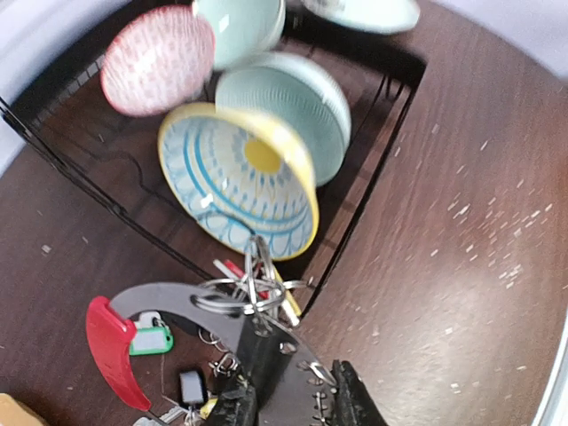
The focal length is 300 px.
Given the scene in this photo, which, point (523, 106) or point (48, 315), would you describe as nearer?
point (48, 315)

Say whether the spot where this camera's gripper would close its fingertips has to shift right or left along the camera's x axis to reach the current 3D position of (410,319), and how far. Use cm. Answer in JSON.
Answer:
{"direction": "right", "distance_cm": 9.8}

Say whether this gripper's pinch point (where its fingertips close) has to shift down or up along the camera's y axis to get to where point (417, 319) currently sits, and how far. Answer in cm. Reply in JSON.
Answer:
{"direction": "down", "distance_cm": 3.1}

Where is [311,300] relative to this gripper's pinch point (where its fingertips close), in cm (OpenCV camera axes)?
(1.4, 0.9, 13.4)

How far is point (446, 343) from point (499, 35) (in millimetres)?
585

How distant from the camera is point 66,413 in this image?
18.1 centimetres

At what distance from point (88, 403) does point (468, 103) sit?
53.9 cm

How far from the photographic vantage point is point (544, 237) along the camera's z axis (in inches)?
10.33

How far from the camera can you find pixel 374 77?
1.009 ft

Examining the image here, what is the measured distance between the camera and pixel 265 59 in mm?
170

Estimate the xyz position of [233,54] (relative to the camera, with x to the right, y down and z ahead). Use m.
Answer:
(-0.057, -0.161, 0.254)

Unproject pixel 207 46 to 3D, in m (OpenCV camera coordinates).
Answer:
(-0.079, -0.161, 0.235)

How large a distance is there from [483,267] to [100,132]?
0.44m

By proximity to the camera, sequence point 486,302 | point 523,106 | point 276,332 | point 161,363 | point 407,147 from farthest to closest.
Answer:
point 523,106, point 407,147, point 486,302, point 161,363, point 276,332

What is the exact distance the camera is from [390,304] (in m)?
0.23

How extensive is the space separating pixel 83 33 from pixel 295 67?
0.33 metres

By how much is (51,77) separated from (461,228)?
505 millimetres

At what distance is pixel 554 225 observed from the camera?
26.8 centimetres

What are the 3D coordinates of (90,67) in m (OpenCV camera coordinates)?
(-0.278, -0.213, 0.307)

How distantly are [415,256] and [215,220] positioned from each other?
175 millimetres

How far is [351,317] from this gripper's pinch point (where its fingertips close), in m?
0.15

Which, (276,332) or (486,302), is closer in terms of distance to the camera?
(276,332)

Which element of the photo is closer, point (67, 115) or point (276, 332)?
point (276, 332)

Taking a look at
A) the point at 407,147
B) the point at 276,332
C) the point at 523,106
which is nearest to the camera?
the point at 276,332

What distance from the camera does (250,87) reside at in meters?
0.20

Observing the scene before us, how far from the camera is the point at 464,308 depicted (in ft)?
0.77

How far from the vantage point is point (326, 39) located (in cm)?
29.6
